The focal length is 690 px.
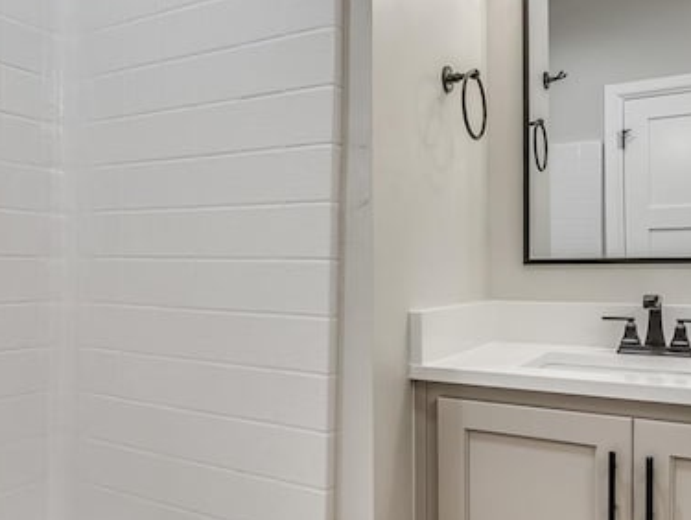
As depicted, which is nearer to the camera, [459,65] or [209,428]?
[209,428]

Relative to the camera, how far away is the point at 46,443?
1.64m

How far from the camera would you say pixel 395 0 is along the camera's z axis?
1457 mm

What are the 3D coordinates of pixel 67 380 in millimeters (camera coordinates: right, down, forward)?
(-695, 302, 1660)

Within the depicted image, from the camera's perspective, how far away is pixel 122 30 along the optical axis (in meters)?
1.60

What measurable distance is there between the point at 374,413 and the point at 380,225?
368mm

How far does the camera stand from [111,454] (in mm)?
1599

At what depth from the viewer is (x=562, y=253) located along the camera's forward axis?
195 cm

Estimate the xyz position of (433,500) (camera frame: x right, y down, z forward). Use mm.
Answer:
(189, 526, 1548)

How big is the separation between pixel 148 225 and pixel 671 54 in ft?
4.53

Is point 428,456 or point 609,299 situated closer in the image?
point 428,456

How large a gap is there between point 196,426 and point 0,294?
55cm

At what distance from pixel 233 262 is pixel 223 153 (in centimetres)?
23

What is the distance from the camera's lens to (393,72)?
1.44 m

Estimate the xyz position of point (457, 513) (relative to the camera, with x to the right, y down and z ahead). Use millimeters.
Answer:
(236, 542, 1521)

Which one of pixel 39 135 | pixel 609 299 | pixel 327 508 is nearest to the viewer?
pixel 327 508

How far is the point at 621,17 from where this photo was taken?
189 centimetres

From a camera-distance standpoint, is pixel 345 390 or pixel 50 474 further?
pixel 50 474

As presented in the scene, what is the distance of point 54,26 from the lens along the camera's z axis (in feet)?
5.42

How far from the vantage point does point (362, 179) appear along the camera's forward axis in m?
1.36

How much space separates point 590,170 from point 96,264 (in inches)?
51.7

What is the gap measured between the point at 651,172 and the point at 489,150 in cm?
42

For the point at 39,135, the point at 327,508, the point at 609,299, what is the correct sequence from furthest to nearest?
1. the point at 609,299
2. the point at 39,135
3. the point at 327,508
